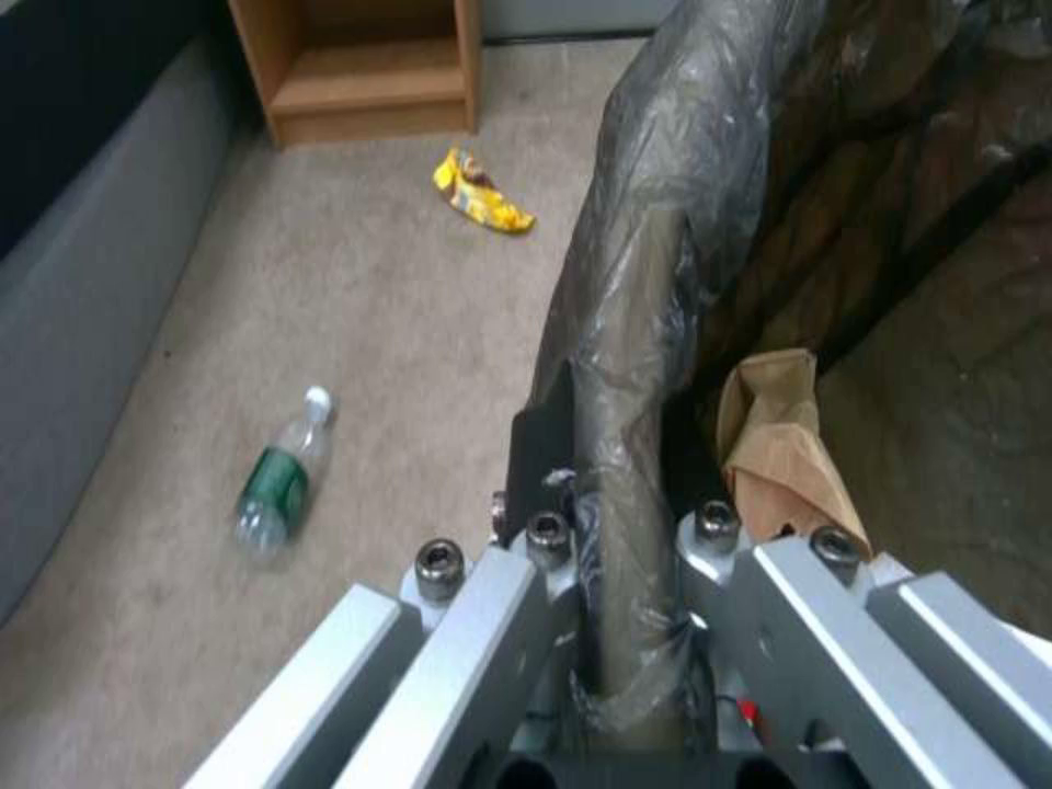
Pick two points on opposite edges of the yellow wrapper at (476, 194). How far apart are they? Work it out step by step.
Real span ≈ 16.9 cm
Edges: (443, 160), (515, 235)
Span in pixels = sqrt((515 - 443)^2 + (235 - 160)^2) = 104 px
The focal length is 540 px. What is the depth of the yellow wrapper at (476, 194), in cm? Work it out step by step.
Depth = focal length * real span / span in pixels = 540 * 16.9 / 104 = 87.8 cm
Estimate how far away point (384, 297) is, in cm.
78.8
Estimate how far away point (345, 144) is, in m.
1.020
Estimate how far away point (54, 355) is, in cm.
58.3
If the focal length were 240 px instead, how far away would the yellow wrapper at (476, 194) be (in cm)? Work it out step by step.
Depth = focal length * real span / span in pixels = 240 * 16.9 / 104 = 39.0 cm
